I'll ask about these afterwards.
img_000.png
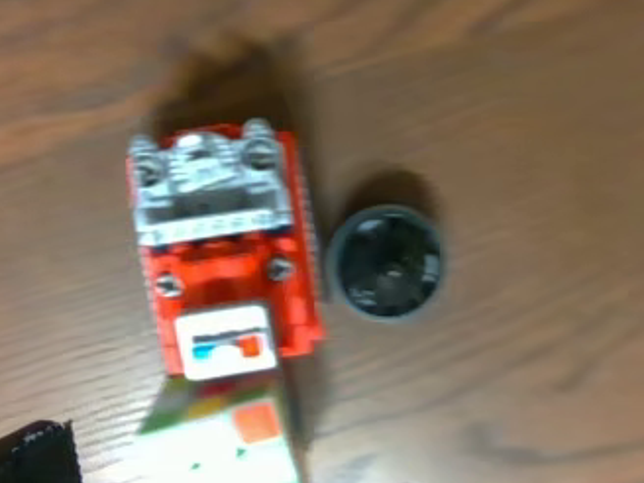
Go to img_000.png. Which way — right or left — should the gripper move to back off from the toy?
Right
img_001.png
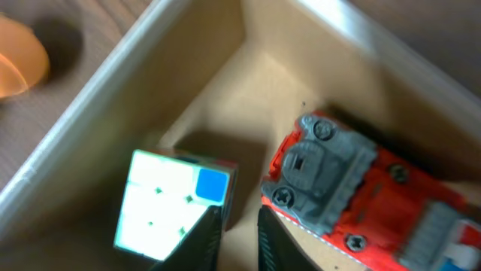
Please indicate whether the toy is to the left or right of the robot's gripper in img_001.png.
Right
